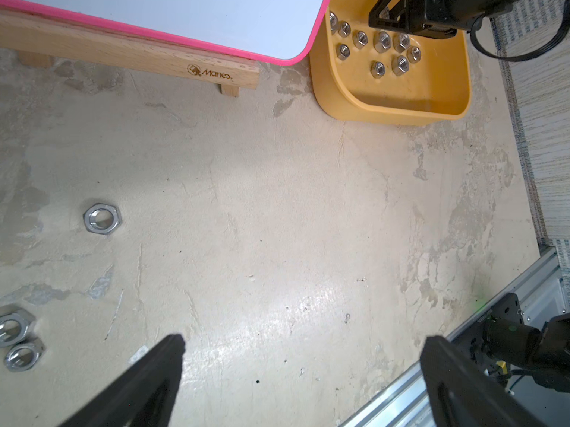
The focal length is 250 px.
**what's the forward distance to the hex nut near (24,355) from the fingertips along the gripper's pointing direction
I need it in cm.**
Still 5.7 centimetres.

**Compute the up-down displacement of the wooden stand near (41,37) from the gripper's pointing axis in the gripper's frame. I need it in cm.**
10.7 centimetres up in the wrist view.

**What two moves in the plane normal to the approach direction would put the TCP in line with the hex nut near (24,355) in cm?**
Correction is 21.3 centimetres left and 9.2 centimetres down.

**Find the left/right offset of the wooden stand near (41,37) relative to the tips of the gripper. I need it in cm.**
My estimate is 17.6 centimetres left.

